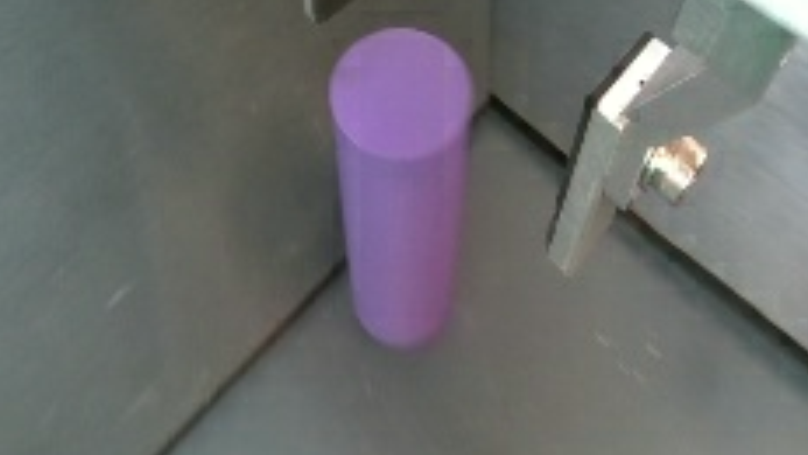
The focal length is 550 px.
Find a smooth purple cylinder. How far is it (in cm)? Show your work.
Position in the image: (404, 99)
Edge pixels: (341, 187), (463, 187)
Span in the image = 463 - 341 = 122 px
True span ≈ 4.5 cm
Distance from the camera = focal length * true span / span in the image = 550 * 4.5 / 122 = 20.3 cm
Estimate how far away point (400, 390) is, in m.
0.250
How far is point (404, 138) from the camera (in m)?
0.185
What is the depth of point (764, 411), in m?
0.247
